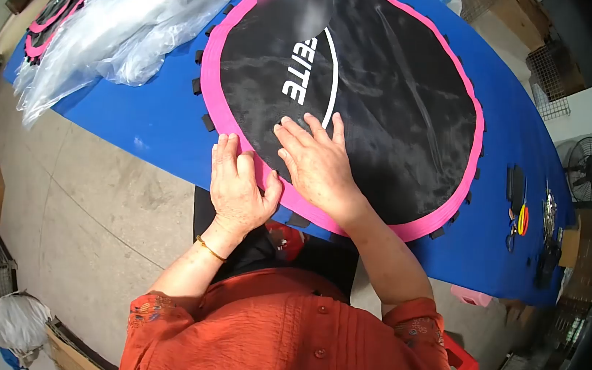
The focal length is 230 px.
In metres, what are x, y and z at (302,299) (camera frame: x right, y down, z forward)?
(0.009, 0.146, 0.260)

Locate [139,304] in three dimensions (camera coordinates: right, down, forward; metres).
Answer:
(-0.244, 0.190, 0.250)

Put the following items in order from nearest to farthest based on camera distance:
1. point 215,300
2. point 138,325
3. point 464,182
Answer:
point 138,325 < point 215,300 < point 464,182

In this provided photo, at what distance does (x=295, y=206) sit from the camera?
0.379 metres

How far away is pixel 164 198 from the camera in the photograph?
3.353 ft

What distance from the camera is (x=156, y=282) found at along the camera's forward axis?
0.296 m

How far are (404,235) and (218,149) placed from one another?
0.375 metres

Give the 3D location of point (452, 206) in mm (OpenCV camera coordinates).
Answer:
(357, 49, 418)

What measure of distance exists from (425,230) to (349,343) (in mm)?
286

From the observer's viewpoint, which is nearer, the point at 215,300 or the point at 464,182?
the point at 215,300

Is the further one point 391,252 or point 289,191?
point 289,191

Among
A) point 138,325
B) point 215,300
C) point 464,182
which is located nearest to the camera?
point 138,325

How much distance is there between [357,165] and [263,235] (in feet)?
1.021

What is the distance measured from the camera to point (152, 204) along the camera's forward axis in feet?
3.291

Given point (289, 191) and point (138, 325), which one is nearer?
point (138, 325)

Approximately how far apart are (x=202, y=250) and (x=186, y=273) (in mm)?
47

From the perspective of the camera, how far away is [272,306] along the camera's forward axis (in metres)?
0.233

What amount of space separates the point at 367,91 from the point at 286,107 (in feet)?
0.564

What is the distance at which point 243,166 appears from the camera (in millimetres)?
324

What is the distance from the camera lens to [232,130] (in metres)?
0.368

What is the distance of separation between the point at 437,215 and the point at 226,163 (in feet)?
1.389

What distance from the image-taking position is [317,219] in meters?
0.378

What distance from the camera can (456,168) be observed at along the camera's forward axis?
17.48 inches
